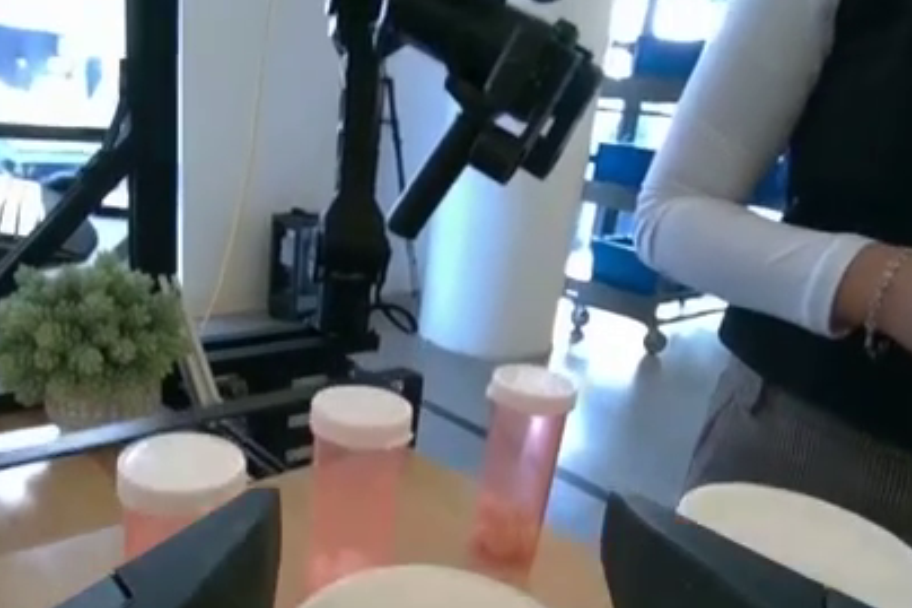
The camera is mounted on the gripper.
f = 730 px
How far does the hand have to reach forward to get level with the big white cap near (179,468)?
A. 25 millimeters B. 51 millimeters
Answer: B.
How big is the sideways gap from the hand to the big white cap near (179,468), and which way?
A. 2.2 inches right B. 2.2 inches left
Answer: B.
